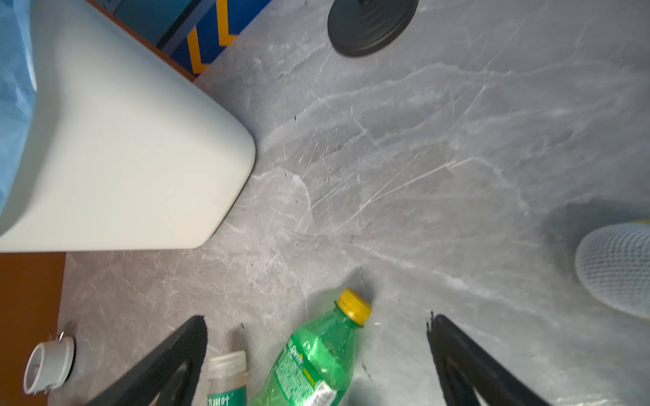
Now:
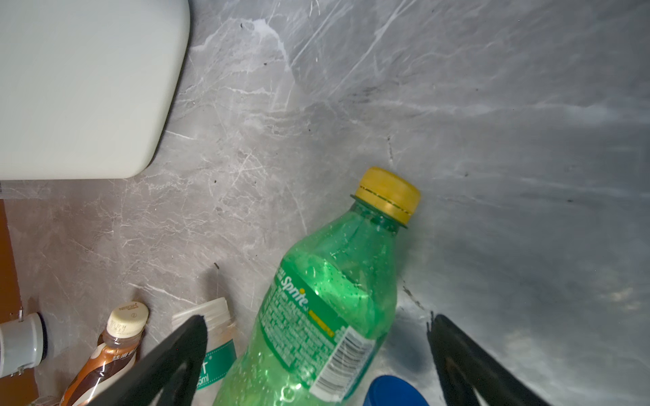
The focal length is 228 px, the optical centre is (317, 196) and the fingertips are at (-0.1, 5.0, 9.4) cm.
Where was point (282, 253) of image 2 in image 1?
[289, 326]
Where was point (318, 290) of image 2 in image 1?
[309, 357]
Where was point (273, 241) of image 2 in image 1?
[285, 316]
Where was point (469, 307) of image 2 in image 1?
[397, 384]
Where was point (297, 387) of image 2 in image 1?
out of view
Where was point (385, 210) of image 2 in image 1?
[349, 316]
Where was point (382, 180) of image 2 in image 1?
[350, 299]
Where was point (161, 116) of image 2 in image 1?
[223, 211]
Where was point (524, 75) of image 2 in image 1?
[428, 254]
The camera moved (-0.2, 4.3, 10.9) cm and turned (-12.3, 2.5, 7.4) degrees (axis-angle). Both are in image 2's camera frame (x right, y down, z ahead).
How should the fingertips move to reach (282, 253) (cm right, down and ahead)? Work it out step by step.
In image 1: (289, 326)
Lens distortion: small, but non-square pixels can throw off triangulation
Estimated depth ≈ 16.9 cm
Right of the camera ≈ -2.6 cm
Down from the camera ≈ 3.9 cm
From the fingertips = (right, down, depth) - fingertips = (-2.6, 3.9, 16.9) - (-0.1, 5.0, 9.4) = (-2.5, -1.1, 7.5) cm
Between the fingers? no
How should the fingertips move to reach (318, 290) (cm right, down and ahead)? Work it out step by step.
In image 1: (309, 357)
Lens distortion: small
With the camera's turn undone = (309, 357) rotated by (12.3, -2.5, -7.4) degrees = (316, 293)
Parallax in y = 293 - 290 = 3 px, too small to triangulate
Estimated depth ≈ 9.8 cm
Right of the camera ≈ 0.0 cm
Down from the camera ≈ 3.8 cm
From the fingertips = (right, down, depth) - fingertips = (0.0, 3.8, 9.8) - (-0.1, 5.0, 9.4) = (0.1, -1.2, 0.4) cm
Between the fingers? maybe
